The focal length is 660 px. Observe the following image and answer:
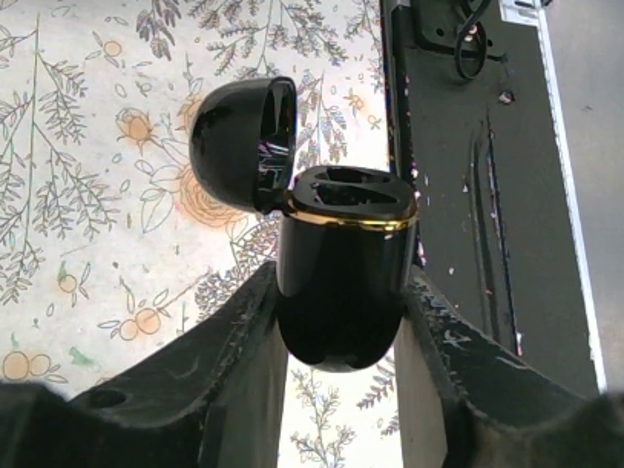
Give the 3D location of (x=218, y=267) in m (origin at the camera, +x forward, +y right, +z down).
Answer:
(0.353, -0.049, 0.017)

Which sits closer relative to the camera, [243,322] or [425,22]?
[243,322]

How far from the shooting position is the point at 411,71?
0.430 m

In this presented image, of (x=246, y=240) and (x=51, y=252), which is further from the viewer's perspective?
(x=246, y=240)

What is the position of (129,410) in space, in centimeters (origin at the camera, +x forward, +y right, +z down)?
(7.1, -1.9, 1.8)

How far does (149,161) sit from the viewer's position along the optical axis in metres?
0.355

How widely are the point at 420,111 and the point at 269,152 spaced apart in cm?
33.4

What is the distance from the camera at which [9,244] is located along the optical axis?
321mm

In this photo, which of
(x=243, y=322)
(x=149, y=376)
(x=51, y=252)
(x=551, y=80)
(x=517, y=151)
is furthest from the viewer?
(x=551, y=80)

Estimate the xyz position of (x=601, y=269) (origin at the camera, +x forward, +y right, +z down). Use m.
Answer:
(0.441, 0.198, 0.024)

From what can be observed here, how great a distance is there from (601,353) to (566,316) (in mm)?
35

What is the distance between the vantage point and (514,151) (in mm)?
440

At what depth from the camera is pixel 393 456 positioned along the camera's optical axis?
1.174ft

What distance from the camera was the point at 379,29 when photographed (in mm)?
434

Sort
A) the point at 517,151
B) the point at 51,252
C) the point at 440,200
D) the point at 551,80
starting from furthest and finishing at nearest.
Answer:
the point at 551,80, the point at 517,151, the point at 440,200, the point at 51,252

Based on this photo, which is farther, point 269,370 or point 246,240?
point 246,240

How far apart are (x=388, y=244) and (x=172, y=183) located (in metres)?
0.269

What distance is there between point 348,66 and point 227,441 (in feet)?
1.209

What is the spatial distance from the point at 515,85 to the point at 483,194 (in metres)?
0.093

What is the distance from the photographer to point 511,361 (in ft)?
0.298

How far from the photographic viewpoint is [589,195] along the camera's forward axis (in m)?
0.456

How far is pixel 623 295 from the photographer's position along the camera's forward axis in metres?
0.442

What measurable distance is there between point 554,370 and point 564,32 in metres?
0.261
